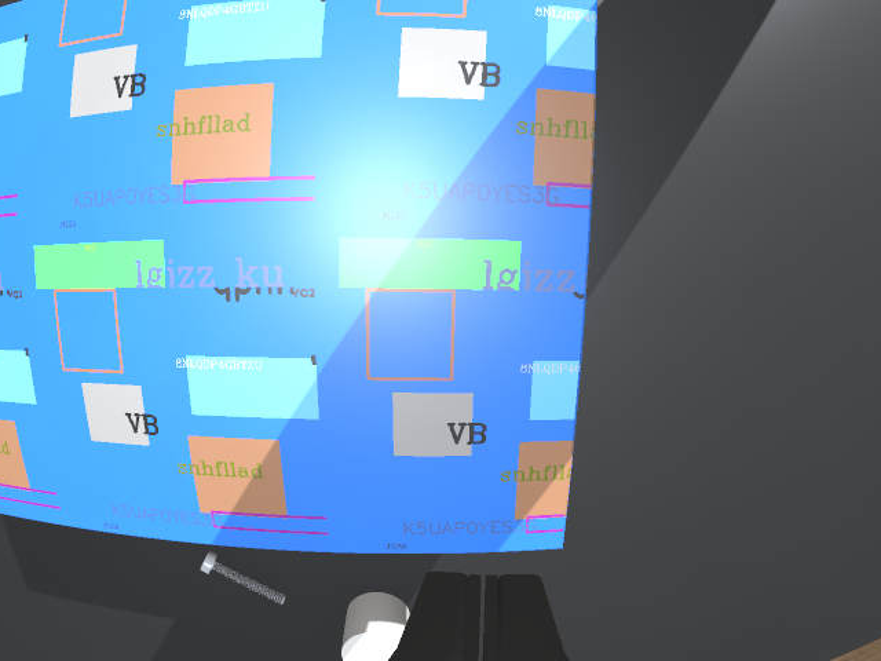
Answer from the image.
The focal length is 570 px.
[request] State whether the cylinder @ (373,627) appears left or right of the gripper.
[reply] left
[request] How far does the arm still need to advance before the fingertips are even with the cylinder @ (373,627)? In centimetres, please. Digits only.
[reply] 12.6
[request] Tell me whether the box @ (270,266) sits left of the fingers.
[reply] Yes.
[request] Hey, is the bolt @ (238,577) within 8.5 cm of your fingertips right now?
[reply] No.
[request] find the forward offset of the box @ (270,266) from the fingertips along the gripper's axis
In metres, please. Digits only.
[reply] 0.051
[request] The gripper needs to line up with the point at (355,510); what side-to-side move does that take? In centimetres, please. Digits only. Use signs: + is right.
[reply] -3.8
